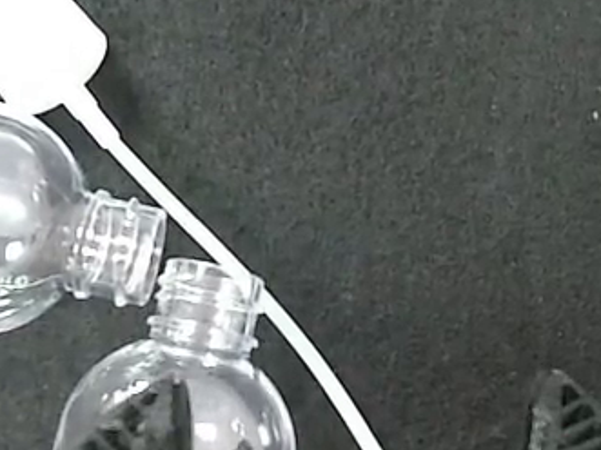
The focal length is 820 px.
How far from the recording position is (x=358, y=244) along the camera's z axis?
17.9 centimetres

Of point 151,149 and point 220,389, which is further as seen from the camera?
point 151,149

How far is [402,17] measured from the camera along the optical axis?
0.192 meters

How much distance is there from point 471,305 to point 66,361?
0.087m

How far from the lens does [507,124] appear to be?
18.8cm

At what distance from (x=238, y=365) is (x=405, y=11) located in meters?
0.099

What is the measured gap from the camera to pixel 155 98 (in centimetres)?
18.4

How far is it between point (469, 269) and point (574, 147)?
3.7cm

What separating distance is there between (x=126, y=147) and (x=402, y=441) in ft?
0.275

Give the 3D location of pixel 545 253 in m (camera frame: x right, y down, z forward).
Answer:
(0.053, 0.006, 0.182)

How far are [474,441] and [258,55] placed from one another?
0.317 ft

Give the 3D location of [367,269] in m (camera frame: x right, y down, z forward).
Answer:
(0.015, 0.010, 0.178)

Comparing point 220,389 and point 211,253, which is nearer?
point 220,389

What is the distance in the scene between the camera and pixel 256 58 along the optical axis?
0.616 ft

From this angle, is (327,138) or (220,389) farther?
(327,138)

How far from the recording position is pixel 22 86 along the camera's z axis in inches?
6.62

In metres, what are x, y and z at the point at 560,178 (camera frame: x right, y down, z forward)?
(0.057, -0.010, 0.186)

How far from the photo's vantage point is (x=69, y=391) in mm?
166

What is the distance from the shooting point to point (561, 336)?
17.8 centimetres

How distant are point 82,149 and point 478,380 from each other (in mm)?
98

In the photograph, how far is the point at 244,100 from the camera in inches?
7.29
